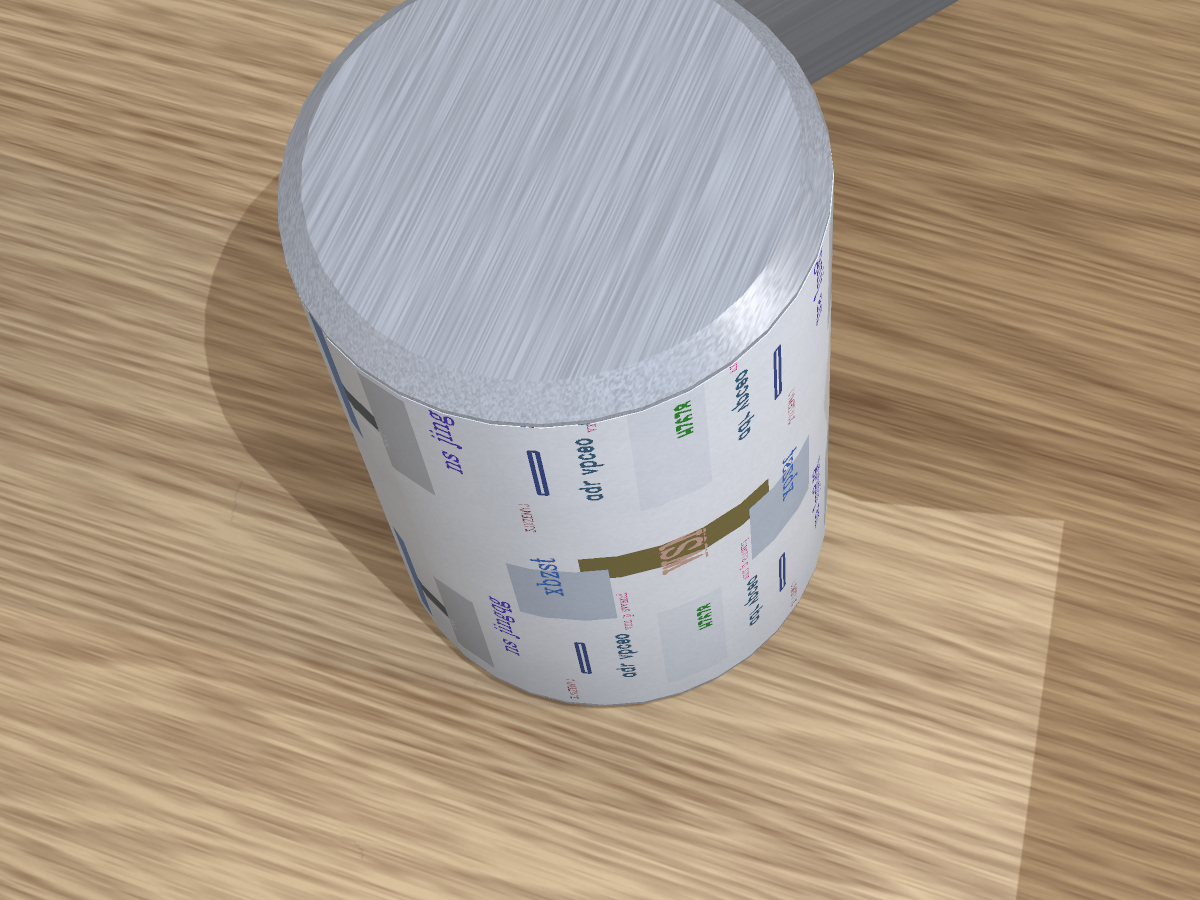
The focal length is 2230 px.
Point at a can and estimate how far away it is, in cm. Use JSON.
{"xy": [578, 325], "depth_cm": 28.0}
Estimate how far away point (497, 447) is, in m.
0.286
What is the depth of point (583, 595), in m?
0.328
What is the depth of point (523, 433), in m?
0.282
